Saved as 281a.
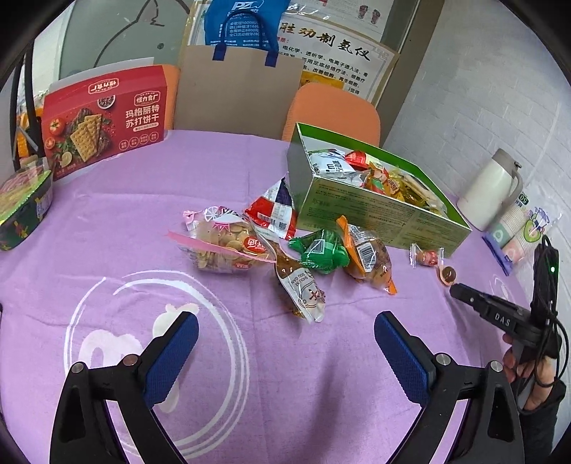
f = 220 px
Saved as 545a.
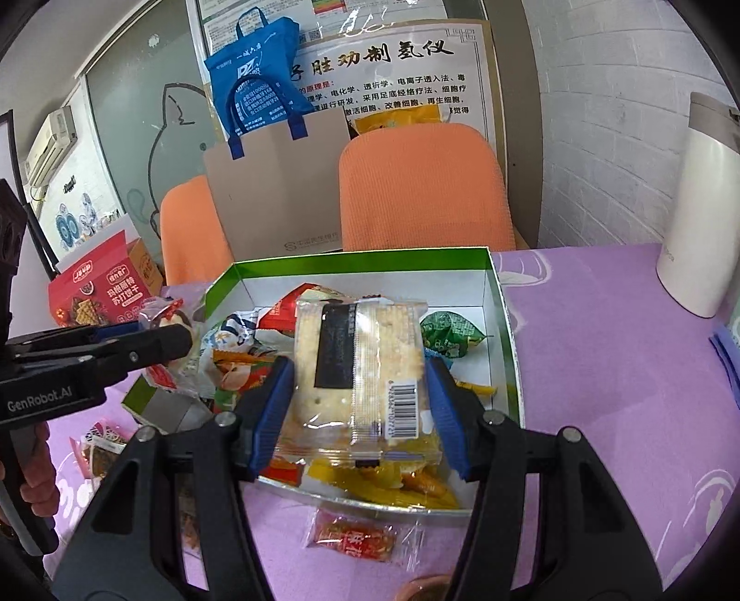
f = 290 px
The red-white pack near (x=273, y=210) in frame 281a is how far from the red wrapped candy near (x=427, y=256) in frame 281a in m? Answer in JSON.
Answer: {"value_m": 0.212}
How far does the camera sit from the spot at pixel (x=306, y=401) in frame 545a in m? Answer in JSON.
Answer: {"value_m": 0.111}
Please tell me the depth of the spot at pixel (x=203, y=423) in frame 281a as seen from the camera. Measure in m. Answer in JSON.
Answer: {"value_m": 0.100}
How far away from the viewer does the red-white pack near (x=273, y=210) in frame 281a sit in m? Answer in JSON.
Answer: {"value_m": 0.221}
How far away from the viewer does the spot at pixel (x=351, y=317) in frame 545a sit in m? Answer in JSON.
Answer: {"value_m": 0.129}
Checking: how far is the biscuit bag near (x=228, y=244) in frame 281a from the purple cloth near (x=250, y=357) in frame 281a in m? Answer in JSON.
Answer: {"value_m": 0.081}
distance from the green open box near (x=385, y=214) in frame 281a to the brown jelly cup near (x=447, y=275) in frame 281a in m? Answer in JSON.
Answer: {"value_m": 0.147}
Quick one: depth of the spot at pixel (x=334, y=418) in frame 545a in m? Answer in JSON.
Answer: {"value_m": 0.106}
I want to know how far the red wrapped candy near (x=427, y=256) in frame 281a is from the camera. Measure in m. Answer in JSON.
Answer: {"value_m": 0.255}
